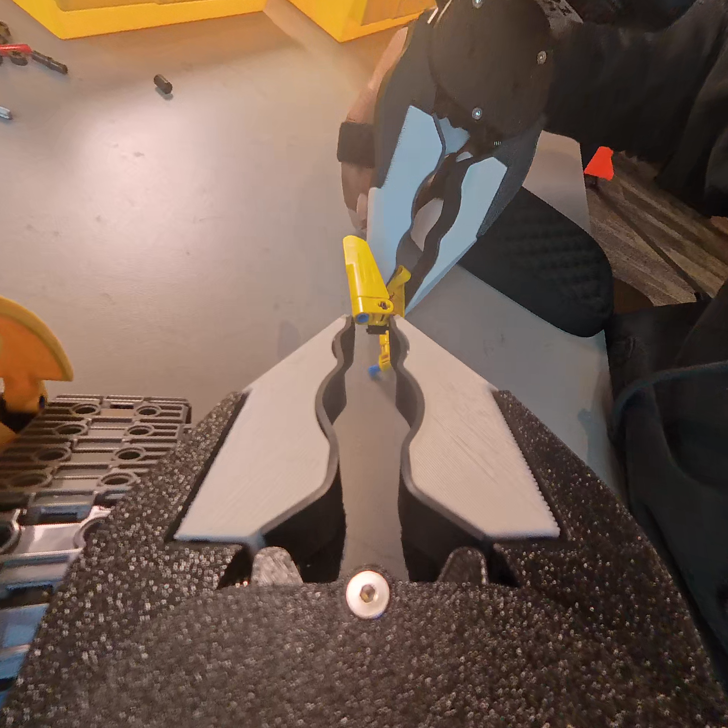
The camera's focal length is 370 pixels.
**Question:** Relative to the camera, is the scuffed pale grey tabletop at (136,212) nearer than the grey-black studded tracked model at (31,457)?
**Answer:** No.

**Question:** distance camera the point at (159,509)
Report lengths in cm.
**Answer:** Looks like 6.9cm.

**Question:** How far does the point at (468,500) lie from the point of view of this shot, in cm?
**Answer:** Roughly 6.9cm from the viewpoint.

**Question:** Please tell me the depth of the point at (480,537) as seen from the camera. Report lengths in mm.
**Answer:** It's 63mm away.

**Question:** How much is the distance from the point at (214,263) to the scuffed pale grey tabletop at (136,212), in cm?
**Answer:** approx 4.7cm

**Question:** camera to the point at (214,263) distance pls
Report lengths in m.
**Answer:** Estimated at 0.206m.

